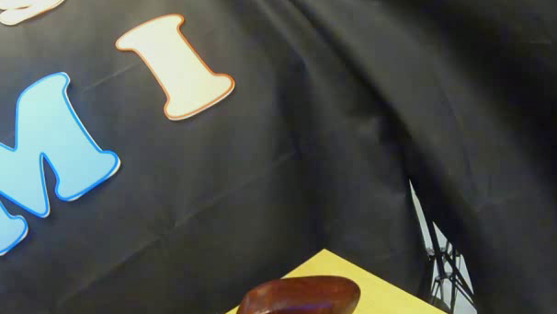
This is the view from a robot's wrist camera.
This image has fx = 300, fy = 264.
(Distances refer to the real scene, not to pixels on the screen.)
### Distance between the point at (74, 144) and the point at (315, 177) please
Use a full sentence.
Taking depth into account, the point at (74, 144) and the point at (315, 177) are 51.2 centimeters apart.

### How far would I have to move to get from the point at (231, 288) to the point at (147, 168) in a straight line? Use a full sentence.
The direct distance between the point at (231, 288) and the point at (147, 168) works out to 33.6 centimeters.

### How far does the point at (268, 215) lie from the point of view of this shot? Use a full sentence.
The image puts the point at (268, 215) at a depth of 61.0 centimeters.

### camera to the point at (217, 21) longer than camera to the point at (147, 168)?
Yep.

### Is the point at (315, 177) or the point at (74, 144) the nearer one? Use a full sentence.
The point at (315, 177) and the point at (74, 144) differ in depth, and the closer of them is the point at (74, 144).

### Tell me the distance from the camera to the point at (463, 194). Use a full sentence.
Seen from the camera, the point at (463, 194) lies at a depth of 53.2 centimeters.

### How far back from the lens is the point at (231, 288)? Use a full sentence.
From the viewpoint of this photo, the point at (231, 288) is 56.6 centimeters away.

